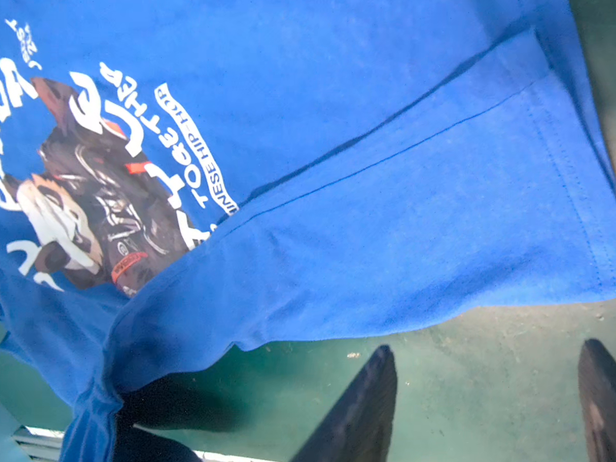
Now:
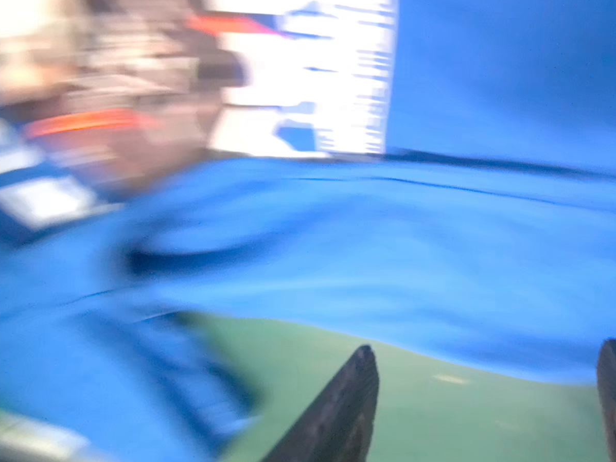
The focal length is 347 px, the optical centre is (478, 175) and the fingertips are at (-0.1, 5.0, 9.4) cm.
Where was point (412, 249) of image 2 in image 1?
[296, 260]
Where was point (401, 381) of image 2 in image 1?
[329, 365]
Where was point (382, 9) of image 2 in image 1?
[175, 111]
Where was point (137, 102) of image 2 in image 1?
[130, 245]
